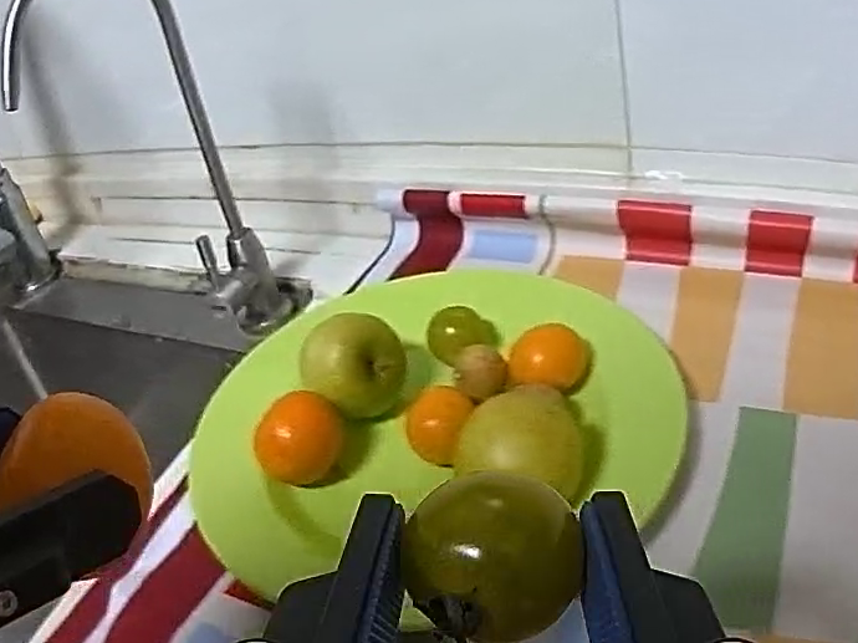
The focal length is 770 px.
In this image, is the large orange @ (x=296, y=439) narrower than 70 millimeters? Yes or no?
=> yes
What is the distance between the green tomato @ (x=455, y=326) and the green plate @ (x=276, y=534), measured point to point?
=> The distance is about 13.3 centimeters.
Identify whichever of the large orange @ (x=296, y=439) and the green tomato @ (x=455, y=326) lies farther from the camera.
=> The green tomato is the more distant one.
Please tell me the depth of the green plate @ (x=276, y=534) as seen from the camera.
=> 29.0 centimeters or so.
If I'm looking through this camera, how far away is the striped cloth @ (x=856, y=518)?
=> Roughly 27.1 centimeters.
